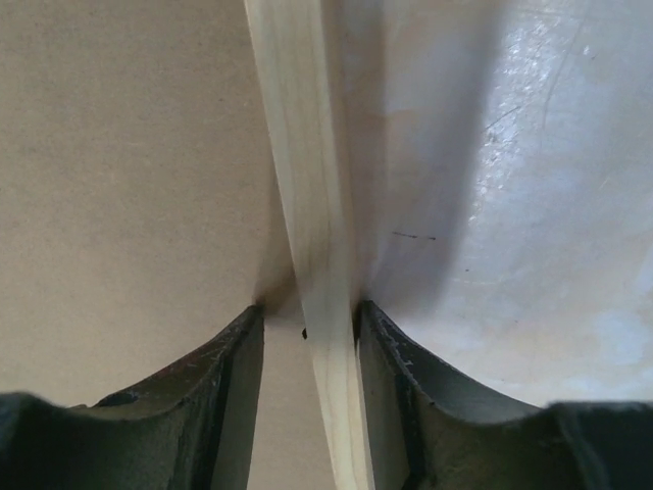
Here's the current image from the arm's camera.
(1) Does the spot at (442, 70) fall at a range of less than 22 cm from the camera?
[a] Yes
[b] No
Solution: a
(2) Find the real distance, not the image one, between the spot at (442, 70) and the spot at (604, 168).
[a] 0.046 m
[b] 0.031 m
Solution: a
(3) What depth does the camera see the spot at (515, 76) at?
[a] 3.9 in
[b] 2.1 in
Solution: a
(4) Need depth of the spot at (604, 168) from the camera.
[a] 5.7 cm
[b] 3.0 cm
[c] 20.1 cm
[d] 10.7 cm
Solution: d
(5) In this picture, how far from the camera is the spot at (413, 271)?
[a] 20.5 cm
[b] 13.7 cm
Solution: b
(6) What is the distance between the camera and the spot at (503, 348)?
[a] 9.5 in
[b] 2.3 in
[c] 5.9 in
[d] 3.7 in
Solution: c
